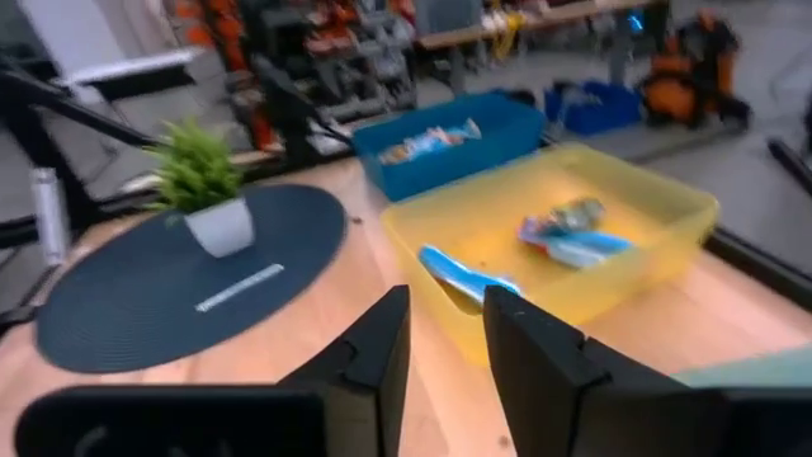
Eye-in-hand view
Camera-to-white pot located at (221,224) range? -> The distance from the camera to the white pot located at (221,224) is 0.483 m.
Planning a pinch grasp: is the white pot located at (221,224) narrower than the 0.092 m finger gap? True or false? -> True.
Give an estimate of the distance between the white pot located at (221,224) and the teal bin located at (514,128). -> The Euclidean distance from the white pot located at (221,224) to the teal bin located at (514,128) measures 0.392 m.
